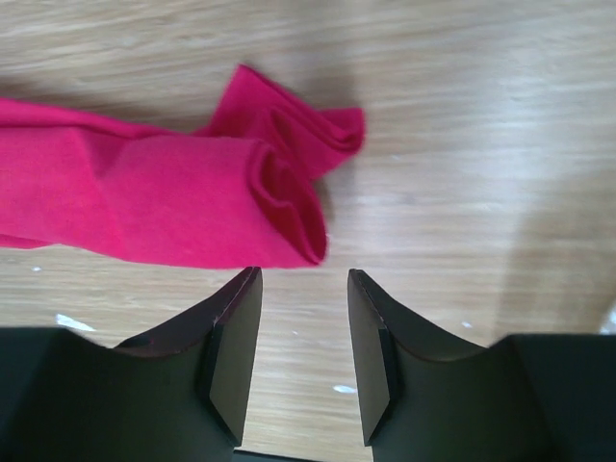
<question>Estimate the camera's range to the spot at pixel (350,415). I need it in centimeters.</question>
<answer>29.2 centimeters.</answer>
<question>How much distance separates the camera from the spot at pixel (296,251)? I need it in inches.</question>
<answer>7.2 inches.</answer>
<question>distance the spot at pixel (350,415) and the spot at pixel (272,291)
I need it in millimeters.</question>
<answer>125 millimeters.</answer>
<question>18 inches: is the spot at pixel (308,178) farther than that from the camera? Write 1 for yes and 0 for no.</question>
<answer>0</answer>
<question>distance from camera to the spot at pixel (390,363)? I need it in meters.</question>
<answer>0.072 meters.</answer>
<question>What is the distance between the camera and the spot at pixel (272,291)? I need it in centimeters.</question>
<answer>25.1 centimeters.</answer>
